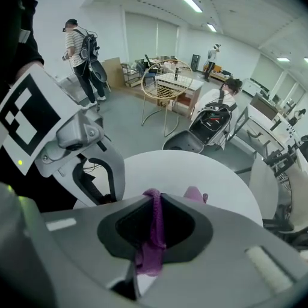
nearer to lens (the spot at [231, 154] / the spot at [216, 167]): spot at [216, 167]
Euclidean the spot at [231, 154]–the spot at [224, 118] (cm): 64.3
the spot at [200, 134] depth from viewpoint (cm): 98.1
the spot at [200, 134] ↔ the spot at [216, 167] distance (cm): 88.9
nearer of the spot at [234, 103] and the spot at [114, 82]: spot at [234, 103]
